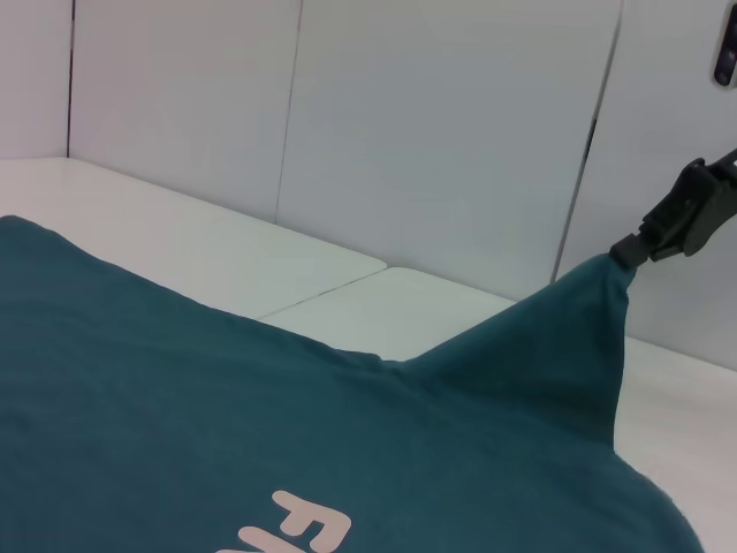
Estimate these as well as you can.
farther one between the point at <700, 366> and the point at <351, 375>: The point at <700, 366>
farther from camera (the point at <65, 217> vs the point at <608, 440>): The point at <65, 217>
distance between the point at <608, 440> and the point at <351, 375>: 19.2 cm
